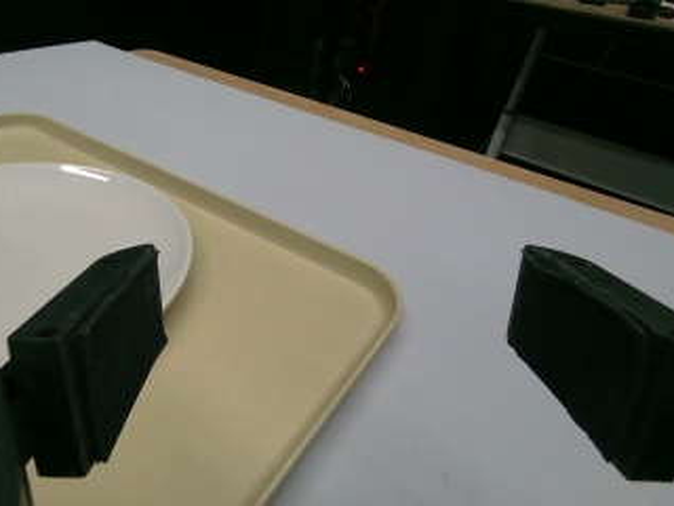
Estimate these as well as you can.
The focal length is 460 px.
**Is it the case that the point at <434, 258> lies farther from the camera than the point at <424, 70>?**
no

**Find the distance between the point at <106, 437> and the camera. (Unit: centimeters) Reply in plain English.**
Looks like 7.0 cm.

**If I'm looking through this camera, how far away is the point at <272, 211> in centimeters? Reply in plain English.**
Approximately 33.3 cm.

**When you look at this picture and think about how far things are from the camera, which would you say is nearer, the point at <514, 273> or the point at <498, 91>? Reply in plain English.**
The point at <514, 273> is closer.

